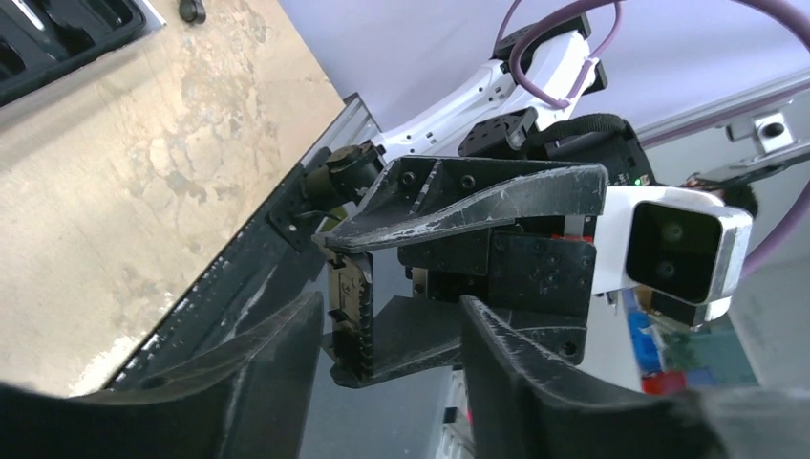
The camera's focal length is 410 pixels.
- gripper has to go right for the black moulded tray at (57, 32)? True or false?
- false
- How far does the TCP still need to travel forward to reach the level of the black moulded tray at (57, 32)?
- 0.282 metres
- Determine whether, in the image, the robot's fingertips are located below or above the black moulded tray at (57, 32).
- below
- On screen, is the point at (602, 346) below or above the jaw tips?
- below
